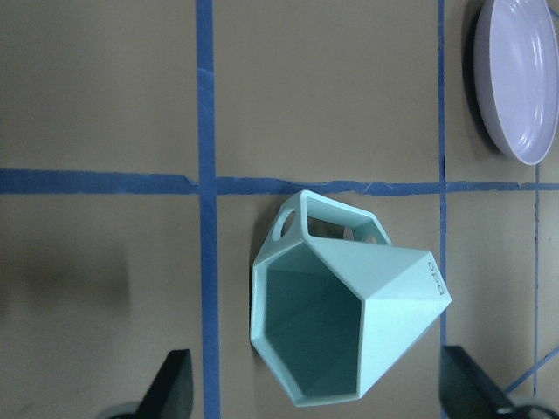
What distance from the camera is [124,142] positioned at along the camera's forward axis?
0.18m

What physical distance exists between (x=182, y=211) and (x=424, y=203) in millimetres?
225

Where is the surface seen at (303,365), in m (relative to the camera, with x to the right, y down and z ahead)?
(0.011, 0.085, 0.220)

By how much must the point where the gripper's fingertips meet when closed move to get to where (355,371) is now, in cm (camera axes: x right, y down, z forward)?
(2.3, 2.1, 3.8)

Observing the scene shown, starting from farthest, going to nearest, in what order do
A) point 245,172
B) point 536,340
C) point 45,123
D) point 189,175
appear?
point 536,340 → point 245,172 → point 189,175 → point 45,123

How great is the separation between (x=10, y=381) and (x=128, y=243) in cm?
6.9

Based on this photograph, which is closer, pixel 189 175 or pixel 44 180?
pixel 44 180

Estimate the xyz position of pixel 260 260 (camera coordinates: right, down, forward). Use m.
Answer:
(-0.012, 0.028, 0.221)

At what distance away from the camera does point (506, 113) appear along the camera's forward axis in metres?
0.45

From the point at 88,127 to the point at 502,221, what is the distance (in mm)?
438

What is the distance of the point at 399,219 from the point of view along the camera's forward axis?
0.33 metres

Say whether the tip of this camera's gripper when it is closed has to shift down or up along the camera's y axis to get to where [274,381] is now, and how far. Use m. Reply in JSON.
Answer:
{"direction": "down", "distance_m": 0.045}

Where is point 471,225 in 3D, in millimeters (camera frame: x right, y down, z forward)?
(189, 17, 406)

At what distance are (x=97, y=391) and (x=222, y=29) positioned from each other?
0.19m

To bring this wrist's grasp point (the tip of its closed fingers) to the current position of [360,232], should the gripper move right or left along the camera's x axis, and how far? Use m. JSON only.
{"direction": "right", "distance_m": 0.040}

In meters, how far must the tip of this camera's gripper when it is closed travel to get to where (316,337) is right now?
0.08

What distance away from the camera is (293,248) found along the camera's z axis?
0.668ft

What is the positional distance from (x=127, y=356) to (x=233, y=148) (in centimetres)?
11.6

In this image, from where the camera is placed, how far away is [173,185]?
0.654 ft

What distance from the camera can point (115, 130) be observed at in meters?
0.18

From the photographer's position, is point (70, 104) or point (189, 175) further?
point (189, 175)

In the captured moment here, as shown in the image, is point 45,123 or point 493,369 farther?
point 493,369

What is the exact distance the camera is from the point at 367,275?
7.52 inches

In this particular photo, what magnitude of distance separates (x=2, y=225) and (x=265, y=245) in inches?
4.80

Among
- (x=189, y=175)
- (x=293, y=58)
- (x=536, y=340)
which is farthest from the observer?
(x=536, y=340)

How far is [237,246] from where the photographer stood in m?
0.22

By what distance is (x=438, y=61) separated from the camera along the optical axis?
360mm
